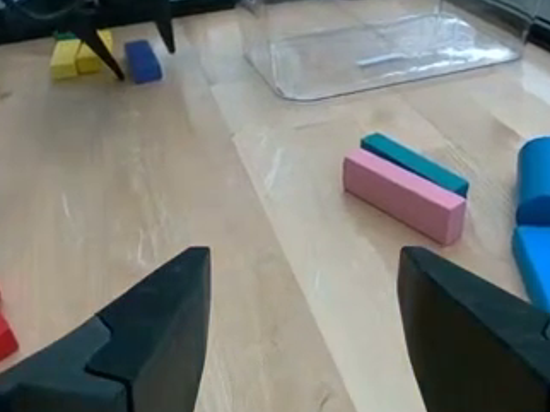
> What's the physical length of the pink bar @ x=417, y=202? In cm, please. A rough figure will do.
I'd guess 8 cm.
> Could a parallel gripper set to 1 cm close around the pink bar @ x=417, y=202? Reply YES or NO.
NO
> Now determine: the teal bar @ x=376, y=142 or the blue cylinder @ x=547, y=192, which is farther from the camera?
I think the teal bar.
